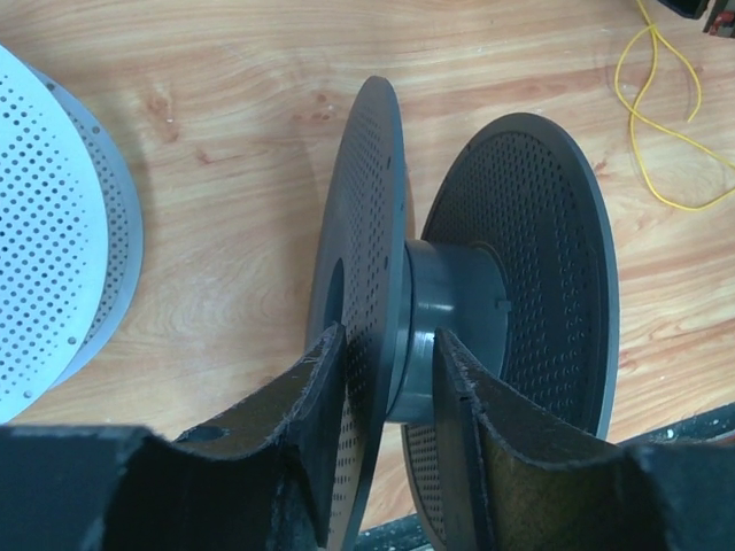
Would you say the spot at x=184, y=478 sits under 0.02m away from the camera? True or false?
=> False.
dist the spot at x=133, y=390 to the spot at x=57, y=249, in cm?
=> 10.8cm.
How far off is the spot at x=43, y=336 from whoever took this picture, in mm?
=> 224mm.
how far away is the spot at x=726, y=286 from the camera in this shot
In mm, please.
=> 369mm.
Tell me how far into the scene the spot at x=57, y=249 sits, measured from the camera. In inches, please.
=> 8.8in.
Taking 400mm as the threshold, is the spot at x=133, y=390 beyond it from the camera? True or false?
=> False.
